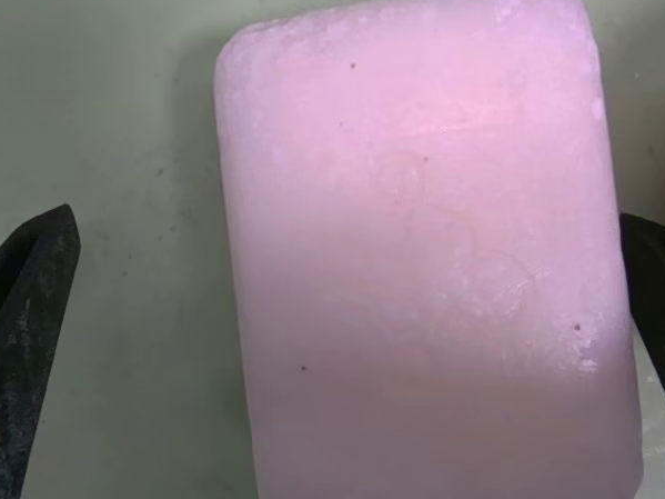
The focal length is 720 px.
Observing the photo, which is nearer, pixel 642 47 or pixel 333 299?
pixel 333 299

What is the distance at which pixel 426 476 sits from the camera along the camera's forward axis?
0.352 feet

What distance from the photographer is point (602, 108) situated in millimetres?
111

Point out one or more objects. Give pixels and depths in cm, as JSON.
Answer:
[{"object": "bar", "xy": [427, 273], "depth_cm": 10.7}]

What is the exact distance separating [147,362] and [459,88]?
0.075 metres

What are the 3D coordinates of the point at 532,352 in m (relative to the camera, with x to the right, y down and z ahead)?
(0.029, 0.015, 0.108)

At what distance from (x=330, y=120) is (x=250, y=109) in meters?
0.012

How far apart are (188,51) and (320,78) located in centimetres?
3.8

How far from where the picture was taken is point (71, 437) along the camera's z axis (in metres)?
0.133

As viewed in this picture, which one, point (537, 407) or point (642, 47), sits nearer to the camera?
point (537, 407)

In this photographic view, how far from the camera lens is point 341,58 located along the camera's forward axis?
108 mm

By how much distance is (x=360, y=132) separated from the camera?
0.108m

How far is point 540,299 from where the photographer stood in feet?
0.354

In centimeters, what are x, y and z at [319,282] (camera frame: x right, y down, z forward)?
(-0.2, 0.5, 10.7)

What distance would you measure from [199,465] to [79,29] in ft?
0.281

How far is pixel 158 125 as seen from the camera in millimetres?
134

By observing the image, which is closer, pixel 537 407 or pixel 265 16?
pixel 537 407

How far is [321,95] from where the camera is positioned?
0.108m
